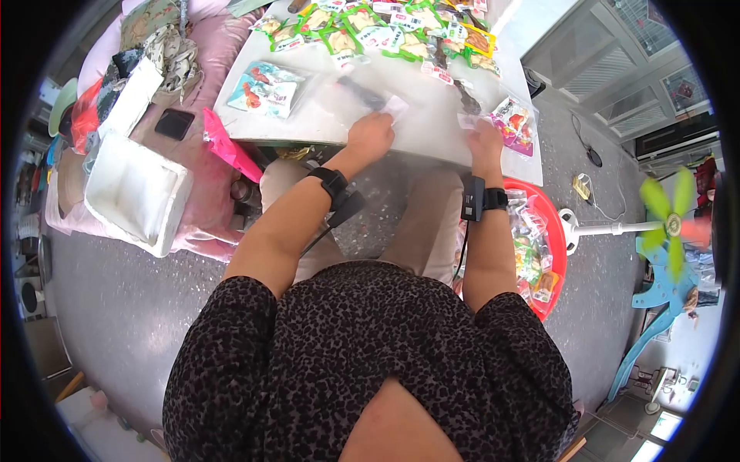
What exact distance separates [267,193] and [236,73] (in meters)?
0.32

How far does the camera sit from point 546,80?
847 millimetres

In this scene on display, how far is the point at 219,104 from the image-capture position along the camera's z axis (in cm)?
39.3

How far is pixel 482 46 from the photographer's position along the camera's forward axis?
1.402 feet

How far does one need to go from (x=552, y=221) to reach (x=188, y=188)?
124.9 cm

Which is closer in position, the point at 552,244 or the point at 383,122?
the point at 383,122

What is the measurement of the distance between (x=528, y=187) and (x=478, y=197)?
63.3 cm

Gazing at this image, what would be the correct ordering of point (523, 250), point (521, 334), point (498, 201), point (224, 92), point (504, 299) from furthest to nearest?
1. point (523, 250)
2. point (224, 92)
3. point (498, 201)
4. point (504, 299)
5. point (521, 334)

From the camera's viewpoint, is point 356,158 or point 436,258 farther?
point 436,258

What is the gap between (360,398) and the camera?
0.463 feet

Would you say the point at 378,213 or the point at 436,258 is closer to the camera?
the point at 436,258

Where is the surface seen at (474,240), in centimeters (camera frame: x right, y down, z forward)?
(17.1, 1.4, 36.5)

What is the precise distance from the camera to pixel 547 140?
1.00m

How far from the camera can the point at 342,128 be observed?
1.387ft

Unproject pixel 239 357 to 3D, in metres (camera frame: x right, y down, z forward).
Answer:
(-0.096, 0.092, 0.134)

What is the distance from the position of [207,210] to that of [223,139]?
208mm

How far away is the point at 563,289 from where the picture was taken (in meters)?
0.97

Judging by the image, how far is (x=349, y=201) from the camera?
1.225 ft

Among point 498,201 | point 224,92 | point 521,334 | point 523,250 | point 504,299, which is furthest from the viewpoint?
point 523,250

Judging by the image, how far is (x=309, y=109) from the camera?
405mm

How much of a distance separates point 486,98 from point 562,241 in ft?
2.41

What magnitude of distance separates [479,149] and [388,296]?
0.32 metres

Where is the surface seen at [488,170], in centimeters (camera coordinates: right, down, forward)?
(20.3, -10.6, 36.4)
